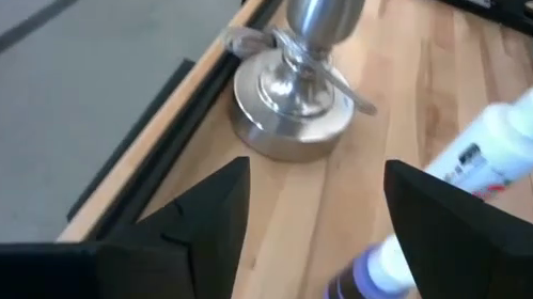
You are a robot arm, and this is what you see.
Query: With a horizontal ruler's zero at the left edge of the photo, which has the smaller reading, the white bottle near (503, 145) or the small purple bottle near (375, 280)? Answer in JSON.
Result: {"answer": "the small purple bottle"}
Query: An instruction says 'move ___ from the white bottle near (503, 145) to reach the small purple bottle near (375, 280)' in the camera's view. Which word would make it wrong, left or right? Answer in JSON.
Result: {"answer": "right"}
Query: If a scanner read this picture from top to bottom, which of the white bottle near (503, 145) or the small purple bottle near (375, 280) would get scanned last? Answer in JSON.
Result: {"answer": "the small purple bottle"}
